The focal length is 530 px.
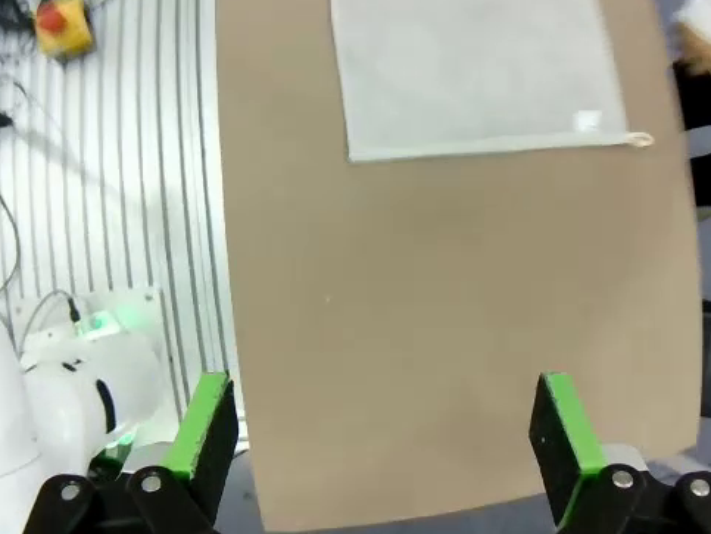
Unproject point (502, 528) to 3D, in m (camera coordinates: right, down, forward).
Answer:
(0.469, 0.852, 1.538)

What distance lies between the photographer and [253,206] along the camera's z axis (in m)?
0.57

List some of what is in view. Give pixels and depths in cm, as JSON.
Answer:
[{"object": "ribbed aluminium mounting plate", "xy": [118, 175], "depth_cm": 68.9}, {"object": "yellow emergency-stop button", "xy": [62, 24], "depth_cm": 61.4}]

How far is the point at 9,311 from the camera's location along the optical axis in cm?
67.4

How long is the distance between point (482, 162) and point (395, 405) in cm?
29.2

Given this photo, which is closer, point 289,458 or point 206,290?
point 289,458

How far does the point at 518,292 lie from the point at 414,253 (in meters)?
0.13

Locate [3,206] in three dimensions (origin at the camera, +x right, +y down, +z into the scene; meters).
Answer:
(-0.529, -0.085, 0.676)

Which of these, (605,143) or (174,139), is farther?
(174,139)

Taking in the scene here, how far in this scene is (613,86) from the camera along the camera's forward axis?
0.60 metres

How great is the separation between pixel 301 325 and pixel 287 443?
136 mm

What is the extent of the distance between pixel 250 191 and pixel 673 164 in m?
0.54

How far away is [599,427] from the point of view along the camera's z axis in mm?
607

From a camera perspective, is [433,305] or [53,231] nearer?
[433,305]

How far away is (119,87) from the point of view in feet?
2.26

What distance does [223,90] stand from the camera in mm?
565

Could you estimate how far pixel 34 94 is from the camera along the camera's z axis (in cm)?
67.7

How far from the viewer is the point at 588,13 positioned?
23.62 inches
